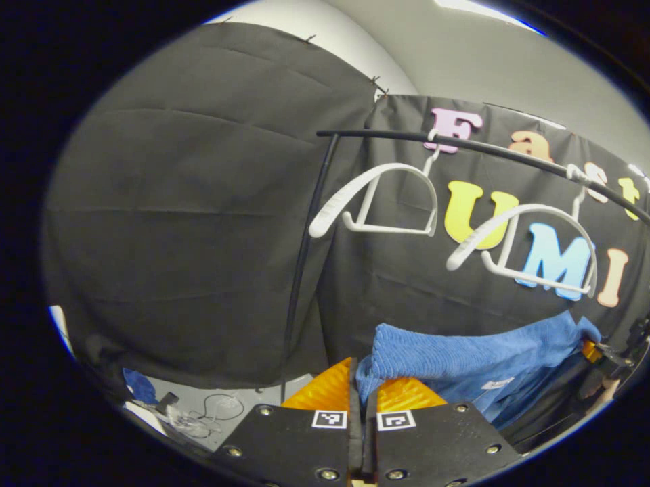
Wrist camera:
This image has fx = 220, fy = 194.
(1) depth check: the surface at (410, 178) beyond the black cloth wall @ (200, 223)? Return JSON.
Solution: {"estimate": true}
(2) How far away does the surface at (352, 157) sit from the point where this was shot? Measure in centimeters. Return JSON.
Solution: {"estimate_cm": 106.4}
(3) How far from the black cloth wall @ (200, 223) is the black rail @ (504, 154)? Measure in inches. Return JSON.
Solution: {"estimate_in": 33.9}
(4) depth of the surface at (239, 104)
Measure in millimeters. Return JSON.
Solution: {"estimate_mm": 630}
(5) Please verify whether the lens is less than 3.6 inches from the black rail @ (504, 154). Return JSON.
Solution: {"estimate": false}
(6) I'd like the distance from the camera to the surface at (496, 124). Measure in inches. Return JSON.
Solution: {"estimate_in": 27.0}
